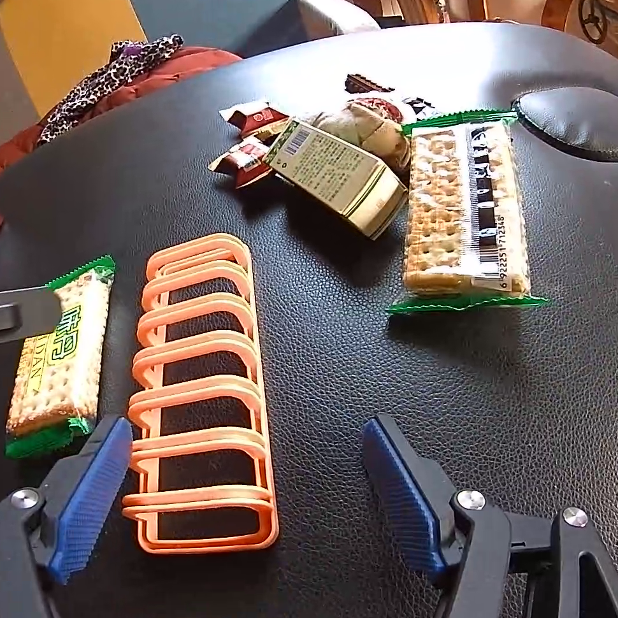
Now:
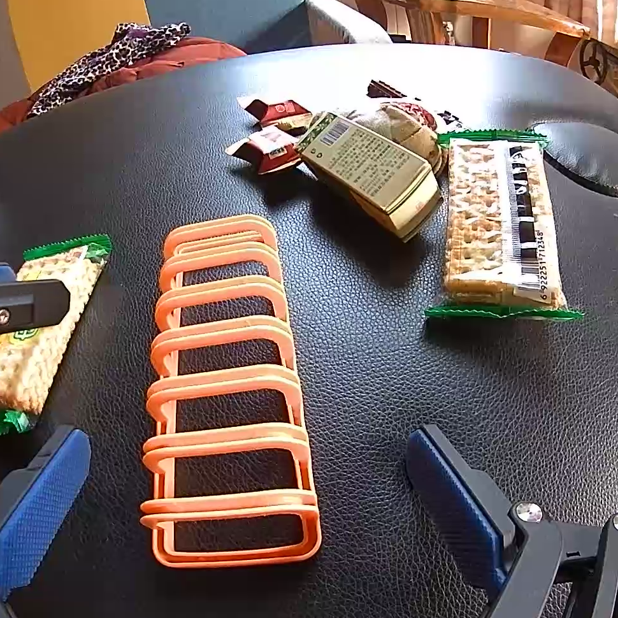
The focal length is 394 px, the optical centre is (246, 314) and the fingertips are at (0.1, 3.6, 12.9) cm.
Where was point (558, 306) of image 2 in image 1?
[523, 292]
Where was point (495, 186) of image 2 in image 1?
[456, 174]
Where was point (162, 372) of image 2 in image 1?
[146, 384]
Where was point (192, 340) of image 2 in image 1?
[166, 355]
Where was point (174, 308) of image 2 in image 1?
[157, 326]
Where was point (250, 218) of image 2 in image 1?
[218, 236]
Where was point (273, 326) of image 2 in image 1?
[232, 339]
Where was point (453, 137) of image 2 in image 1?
[417, 126]
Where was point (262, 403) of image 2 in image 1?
[229, 408]
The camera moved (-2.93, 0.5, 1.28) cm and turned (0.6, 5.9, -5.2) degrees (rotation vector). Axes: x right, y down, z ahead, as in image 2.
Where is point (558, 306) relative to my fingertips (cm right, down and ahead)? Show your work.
In image 1: (523, 292)
Lens distortion: too large to triangulate
Depth by eye ≈ 11.0 cm
Right of the camera ≈ 11.4 cm
Down from the camera ≈ -0.3 cm
From the fingertips = (right, down, depth) - fingertips = (11.4, -0.3, 11.0) - (0.1, 3.6, 12.9) = (11.3, -3.9, -1.9) cm
Between the fingers? no
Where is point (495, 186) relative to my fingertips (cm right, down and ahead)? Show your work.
In image 1: (456, 174)
Lens distortion: too large to triangulate
Depth by eye ≈ 14.0 cm
Right of the camera ≈ 10.9 cm
Down from the camera ≈ -5.6 cm
From the fingertips = (right, down, depth) - fingertips = (10.9, -5.6, 14.0) - (0.1, 3.6, 12.9) = (10.8, -9.2, 1.1) cm
Between the fingers? no
